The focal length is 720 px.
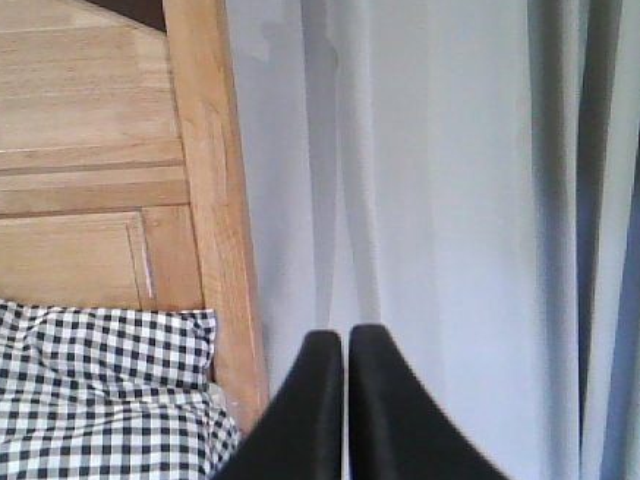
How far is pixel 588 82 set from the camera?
3.488 ft

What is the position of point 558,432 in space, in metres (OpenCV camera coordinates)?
(0.402, 0.323, 1.238)

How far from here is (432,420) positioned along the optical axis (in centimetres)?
9.0

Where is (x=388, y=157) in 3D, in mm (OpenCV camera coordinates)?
(93, -111, 967)

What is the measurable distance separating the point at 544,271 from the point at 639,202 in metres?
0.187

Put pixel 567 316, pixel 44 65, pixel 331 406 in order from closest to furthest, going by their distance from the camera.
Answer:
pixel 331 406 → pixel 44 65 → pixel 567 316

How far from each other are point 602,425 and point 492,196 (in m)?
0.499

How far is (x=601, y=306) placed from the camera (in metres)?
1.152

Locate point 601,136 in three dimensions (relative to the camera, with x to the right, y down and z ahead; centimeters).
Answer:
(42.1, -15.4, 107.3)

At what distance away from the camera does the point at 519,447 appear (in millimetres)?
1092

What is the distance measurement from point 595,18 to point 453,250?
15.54 inches

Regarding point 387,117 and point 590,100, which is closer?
point 387,117

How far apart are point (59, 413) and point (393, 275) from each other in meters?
0.450

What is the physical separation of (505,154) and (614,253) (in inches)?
11.04

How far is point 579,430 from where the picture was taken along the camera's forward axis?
1.259 metres

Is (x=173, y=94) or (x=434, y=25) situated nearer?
(x=173, y=94)

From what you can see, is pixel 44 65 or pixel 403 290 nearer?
pixel 44 65

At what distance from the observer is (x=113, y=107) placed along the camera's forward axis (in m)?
0.893

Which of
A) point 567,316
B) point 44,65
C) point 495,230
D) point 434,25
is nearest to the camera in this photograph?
point 44,65

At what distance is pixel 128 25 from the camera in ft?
2.819

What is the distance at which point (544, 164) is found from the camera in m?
1.077

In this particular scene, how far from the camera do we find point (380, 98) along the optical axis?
939 millimetres

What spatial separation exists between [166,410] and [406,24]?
22.24 inches
